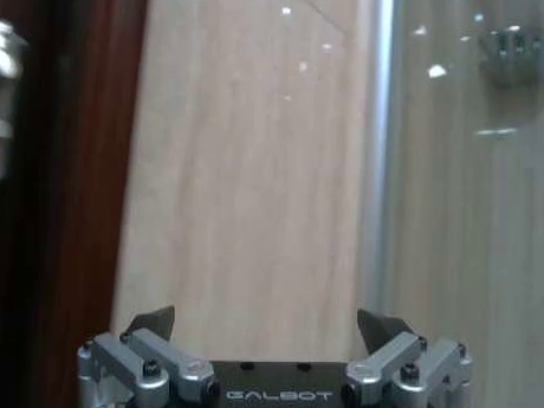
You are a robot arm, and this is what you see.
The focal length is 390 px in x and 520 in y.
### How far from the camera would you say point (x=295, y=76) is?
63.2 centimetres

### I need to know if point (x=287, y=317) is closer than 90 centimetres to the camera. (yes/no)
yes

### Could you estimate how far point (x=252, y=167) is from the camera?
57.5 centimetres

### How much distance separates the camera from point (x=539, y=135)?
125.6 centimetres

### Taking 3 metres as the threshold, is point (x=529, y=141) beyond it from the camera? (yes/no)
no

